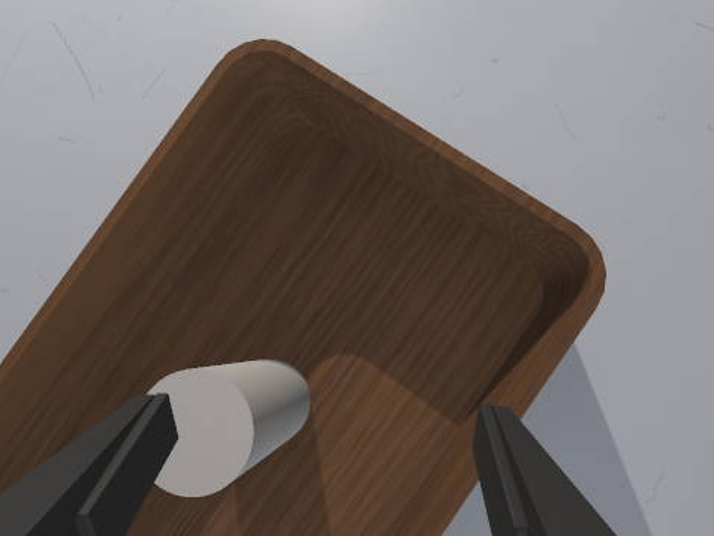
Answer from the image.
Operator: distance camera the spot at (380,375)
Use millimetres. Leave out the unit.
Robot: 177
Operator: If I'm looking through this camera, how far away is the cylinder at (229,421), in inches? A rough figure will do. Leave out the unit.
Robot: 5
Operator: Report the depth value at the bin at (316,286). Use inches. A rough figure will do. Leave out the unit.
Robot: 7
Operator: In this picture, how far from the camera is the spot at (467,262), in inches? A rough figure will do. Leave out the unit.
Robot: 7
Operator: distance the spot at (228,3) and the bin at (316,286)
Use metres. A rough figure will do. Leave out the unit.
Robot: 0.14
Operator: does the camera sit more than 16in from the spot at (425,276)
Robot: No.
